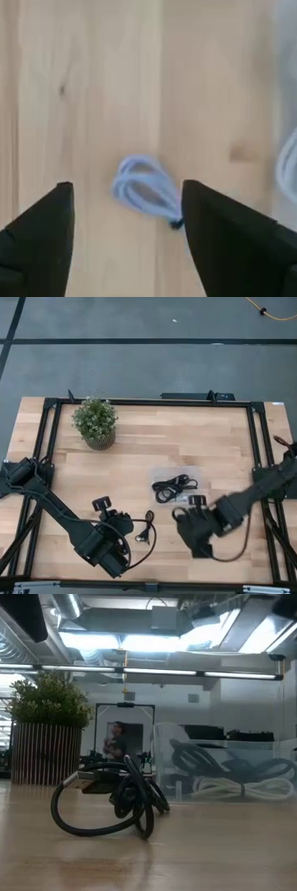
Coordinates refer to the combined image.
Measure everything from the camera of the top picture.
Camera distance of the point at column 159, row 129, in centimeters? Close to 22.7 cm.
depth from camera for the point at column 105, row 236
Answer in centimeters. I'd say 22.9 cm.
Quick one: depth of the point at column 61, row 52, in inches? Around 8.4 in.
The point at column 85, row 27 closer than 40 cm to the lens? yes
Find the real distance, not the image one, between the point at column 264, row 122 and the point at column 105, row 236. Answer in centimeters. I'd say 12.7 cm.
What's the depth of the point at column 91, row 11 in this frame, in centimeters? Maybe 21.5 cm.
